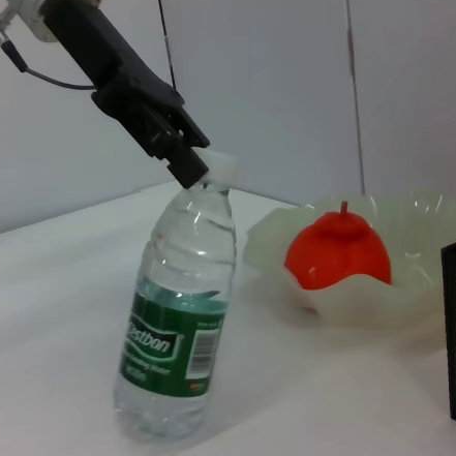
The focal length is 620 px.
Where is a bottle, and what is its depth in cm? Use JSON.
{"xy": [189, 256], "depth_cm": 37.7}
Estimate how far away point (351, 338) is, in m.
0.487
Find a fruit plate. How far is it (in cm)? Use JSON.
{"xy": [417, 223], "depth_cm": 59.2}
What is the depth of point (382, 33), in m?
0.603
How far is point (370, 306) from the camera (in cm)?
46.5
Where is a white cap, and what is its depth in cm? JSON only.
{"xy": [223, 165], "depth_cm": 38.6}
